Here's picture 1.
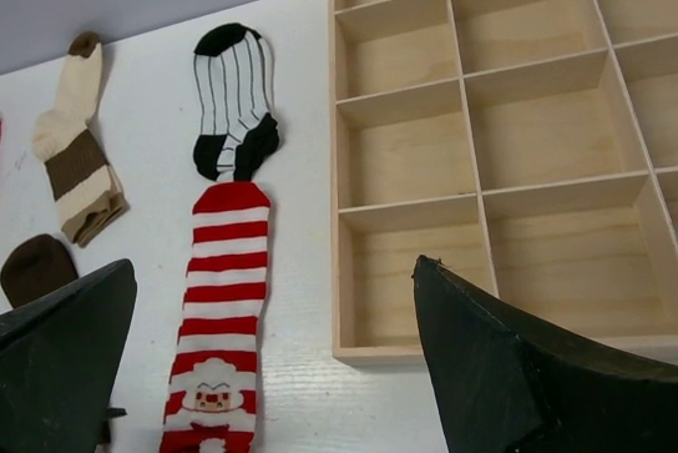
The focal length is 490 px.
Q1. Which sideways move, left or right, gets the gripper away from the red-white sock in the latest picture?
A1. right

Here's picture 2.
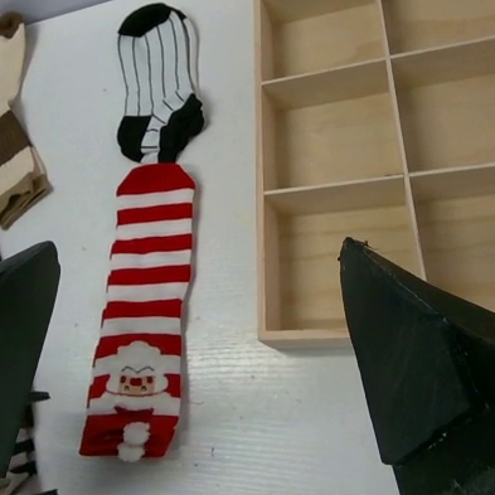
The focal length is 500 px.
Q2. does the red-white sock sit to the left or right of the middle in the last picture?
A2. left

